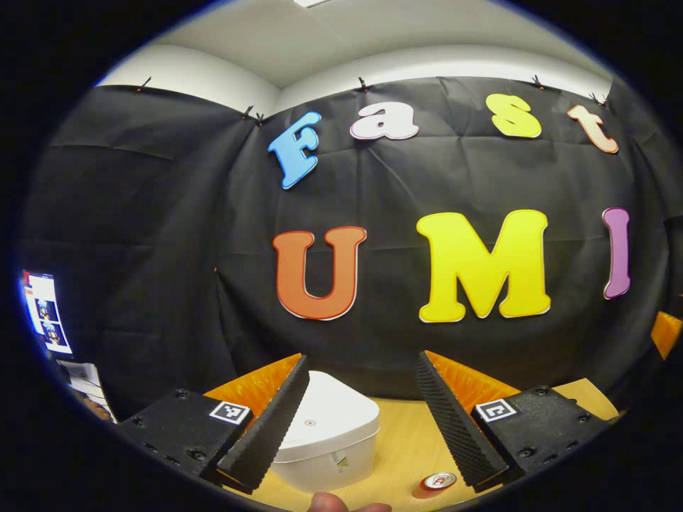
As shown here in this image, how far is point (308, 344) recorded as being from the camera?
633 mm

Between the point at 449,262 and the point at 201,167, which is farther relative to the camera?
the point at 201,167

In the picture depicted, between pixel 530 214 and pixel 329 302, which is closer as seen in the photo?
pixel 530 214

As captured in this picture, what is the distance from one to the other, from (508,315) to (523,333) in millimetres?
80

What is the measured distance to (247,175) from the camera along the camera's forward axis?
806 millimetres

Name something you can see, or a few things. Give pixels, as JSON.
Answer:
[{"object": "red pop can", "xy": [438, 481]}, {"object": "lit screen", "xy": [45, 312]}, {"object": "white desktop bin", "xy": [326, 434]}]

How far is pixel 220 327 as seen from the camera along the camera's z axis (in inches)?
28.63

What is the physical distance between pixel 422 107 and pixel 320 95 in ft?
1.779

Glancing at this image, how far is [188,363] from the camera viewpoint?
0.616 meters

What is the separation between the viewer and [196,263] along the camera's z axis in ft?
2.323

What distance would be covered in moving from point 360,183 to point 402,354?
551 millimetres

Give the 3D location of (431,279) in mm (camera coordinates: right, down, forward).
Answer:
(216, 65, 513)

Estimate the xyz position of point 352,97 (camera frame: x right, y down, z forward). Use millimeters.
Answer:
(18, -691, 673)

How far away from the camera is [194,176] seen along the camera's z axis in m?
0.710

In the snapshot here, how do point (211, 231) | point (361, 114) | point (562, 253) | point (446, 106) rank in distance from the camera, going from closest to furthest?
point (562, 253) < point (446, 106) < point (361, 114) < point (211, 231)

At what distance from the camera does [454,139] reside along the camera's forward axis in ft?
1.665

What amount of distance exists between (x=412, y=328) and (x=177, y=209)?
897 millimetres

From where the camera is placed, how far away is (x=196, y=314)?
67.9 centimetres
